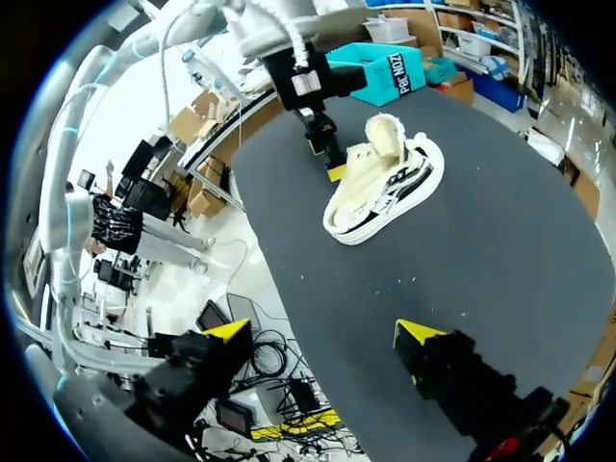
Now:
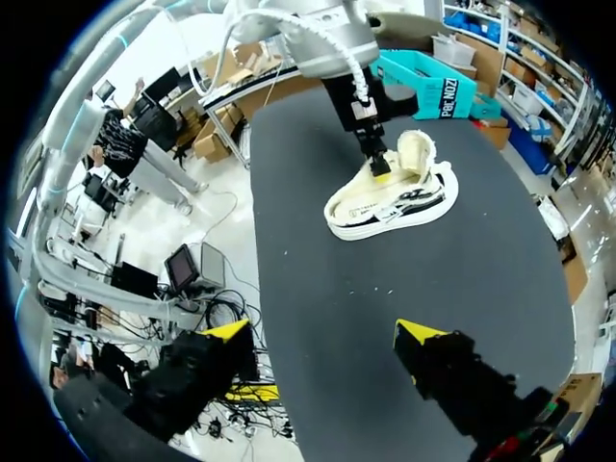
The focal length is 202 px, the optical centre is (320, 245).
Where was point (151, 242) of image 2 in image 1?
[178, 307]
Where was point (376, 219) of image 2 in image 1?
[375, 214]
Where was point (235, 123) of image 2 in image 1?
[220, 174]
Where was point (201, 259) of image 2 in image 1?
[230, 309]
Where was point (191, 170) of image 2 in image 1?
[194, 231]
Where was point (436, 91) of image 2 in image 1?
[385, 72]
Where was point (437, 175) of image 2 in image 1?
[416, 149]
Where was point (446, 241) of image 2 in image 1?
[449, 209]
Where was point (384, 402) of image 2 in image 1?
hidden
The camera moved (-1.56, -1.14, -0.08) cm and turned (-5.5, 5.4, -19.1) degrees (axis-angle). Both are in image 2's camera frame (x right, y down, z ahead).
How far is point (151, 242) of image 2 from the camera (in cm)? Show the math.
In image 1: (178, 307)
Lens distortion: too large to triangulate
Estimated depth ≈ 159.6 cm
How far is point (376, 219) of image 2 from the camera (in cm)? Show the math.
In image 1: (375, 214)
Lens distortion: small
Corrected for the turn = (375, 214) rotated by (5.5, -5.4, 19.1) degrees = (366, 212)
Disparity in x = 366 - 376 = -10 px
Pixels from centre = 366 - 320 = 46 px
Depth = (focal length · move right - pixels from centre · move ahead) / disparity = (202 · (-1.56) - 46 · (-0.08)) / (-10) = (-315.12 - (-3.68)) / (-10) = -311.44 / (-10) = 31.1 cm
